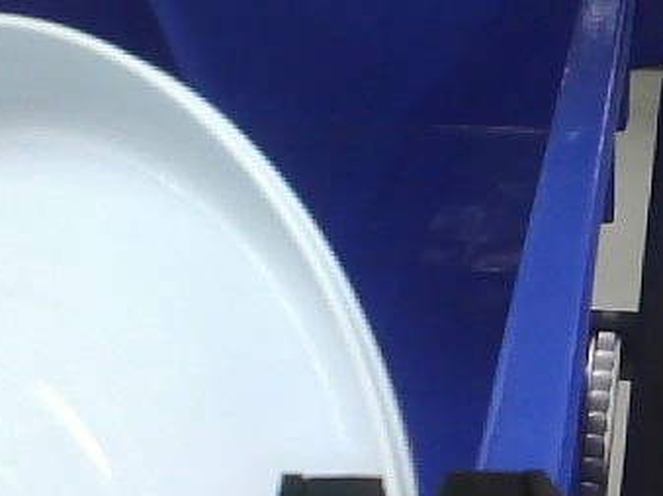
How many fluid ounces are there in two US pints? 32 fluid ounces
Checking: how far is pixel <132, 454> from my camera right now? I'd say 16.3 centimetres.
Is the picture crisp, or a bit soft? A bit soft and grainy
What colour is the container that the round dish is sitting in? Blue
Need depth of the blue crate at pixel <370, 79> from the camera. It's roughly 64.9 centimetres from the lens.
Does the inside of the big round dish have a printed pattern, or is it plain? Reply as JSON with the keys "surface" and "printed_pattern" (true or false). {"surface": "inside of the round dish", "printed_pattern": false}
